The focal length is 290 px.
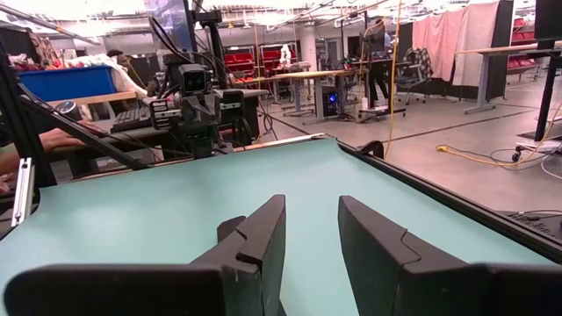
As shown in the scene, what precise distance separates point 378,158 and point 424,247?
2.241 ft

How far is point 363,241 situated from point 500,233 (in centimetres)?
44.6

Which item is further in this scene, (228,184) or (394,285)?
(228,184)

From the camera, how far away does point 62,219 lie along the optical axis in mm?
547

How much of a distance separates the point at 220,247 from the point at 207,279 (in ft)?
0.104

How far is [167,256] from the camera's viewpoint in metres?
0.417

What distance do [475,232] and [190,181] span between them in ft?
1.884

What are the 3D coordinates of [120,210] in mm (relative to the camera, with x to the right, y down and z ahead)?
(-332, 104, 564)

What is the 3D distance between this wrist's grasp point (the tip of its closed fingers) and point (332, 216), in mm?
396

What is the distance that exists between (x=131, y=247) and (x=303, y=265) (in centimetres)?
27.8

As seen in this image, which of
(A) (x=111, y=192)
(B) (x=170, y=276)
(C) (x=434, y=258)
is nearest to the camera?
(B) (x=170, y=276)

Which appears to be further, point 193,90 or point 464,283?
point 193,90

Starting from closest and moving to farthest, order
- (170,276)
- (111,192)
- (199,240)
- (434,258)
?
1. (170,276)
2. (434,258)
3. (199,240)
4. (111,192)

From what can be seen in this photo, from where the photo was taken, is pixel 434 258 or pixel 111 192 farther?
pixel 111 192

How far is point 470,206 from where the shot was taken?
1.492 feet

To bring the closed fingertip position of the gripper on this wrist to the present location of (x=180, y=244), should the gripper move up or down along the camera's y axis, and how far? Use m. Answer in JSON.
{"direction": "down", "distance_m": 0.117}

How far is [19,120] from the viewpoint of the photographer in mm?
639

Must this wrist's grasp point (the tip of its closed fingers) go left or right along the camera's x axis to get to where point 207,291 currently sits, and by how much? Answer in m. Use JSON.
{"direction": "left", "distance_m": 0.020}

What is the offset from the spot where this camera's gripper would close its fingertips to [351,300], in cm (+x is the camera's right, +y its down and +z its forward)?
(6.4, 14.4, 21.2)

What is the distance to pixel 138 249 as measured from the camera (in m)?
0.439

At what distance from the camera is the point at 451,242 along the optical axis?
399 millimetres

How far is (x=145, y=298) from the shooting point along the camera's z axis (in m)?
0.034

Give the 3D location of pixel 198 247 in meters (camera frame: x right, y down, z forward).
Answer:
(-0.134, 0.136, 0.435)

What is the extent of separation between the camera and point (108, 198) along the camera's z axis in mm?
614

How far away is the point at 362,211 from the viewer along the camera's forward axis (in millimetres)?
86

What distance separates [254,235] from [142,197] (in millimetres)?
619

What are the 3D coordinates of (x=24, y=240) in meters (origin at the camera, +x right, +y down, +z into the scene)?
(-0.457, 0.142, 0.489)
